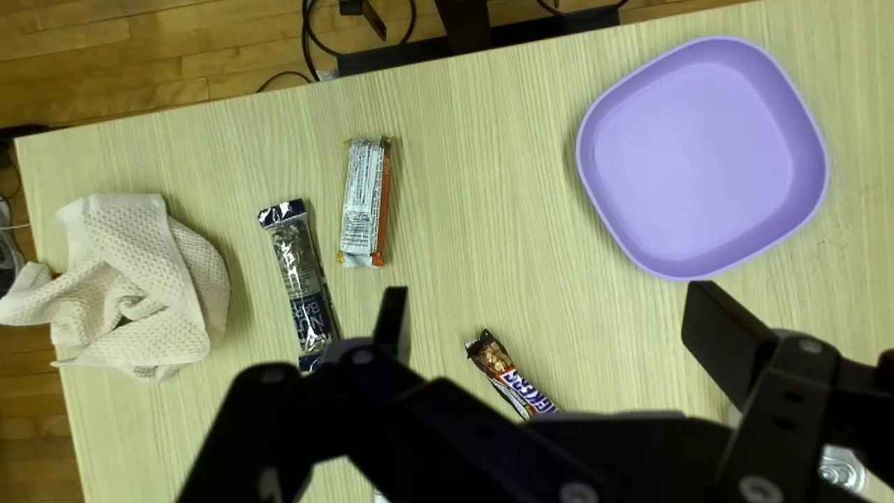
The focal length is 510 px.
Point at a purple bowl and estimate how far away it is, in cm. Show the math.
Position in the image: (691, 160)
Edges: (646, 63), (757, 256)
Size in pixels = sqrt((757 - 646)^2 + (256 - 63)^2) = 223 px
Actual size ≈ 19.0 cm
Distance from the camera = focal length * actual size / size in pixels = 510 * 19.0 / 223 = 43.5 cm
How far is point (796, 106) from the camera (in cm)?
42.3
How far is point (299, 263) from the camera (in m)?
0.486
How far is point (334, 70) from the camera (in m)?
1.161
